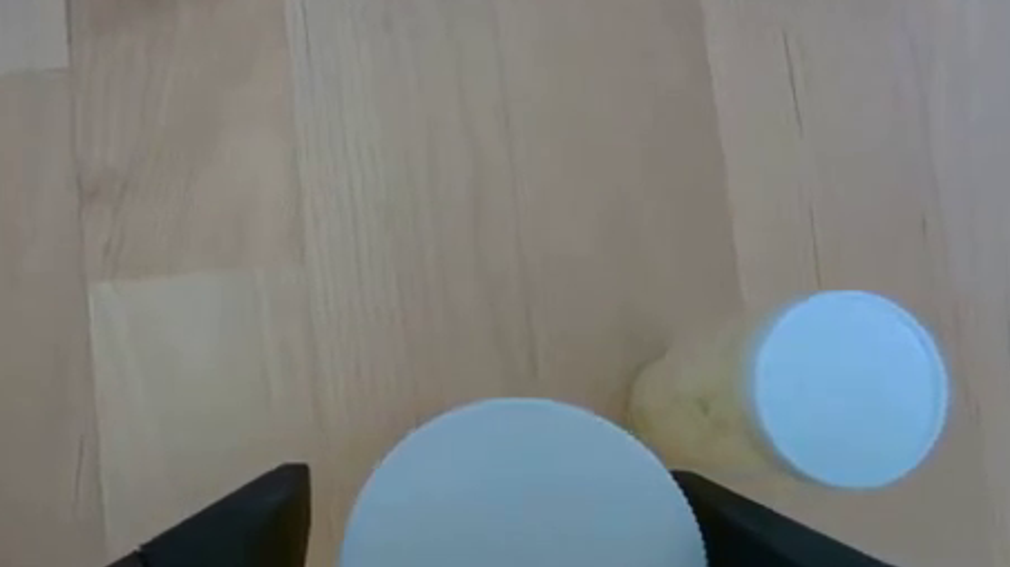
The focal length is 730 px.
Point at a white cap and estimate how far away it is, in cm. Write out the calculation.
Position in the image: (845, 358)
Opposite edges: (749, 389), (948, 389)
Size in the image = 948 − 749 = 199 px
Physical size ≈ 2.6 cm
Depth = focal length × physical size ÷ size in the image = 730 × 2.6 ÷ 199 = 9.5 cm
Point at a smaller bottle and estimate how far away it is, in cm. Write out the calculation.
Position in the image: (801, 393)
Opposite edges: (783, 474), (797, 301)
Size in the image = √((797 − 783)² + (474 − 301)²) = 174 px
Physical size ≈ 2.3 cm
Depth = focal length × physical size ÷ size in the image = 730 × 2.3 ÷ 174 = 9.6 cm
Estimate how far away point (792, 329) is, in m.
0.094
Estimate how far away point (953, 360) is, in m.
0.156
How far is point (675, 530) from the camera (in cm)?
8.4
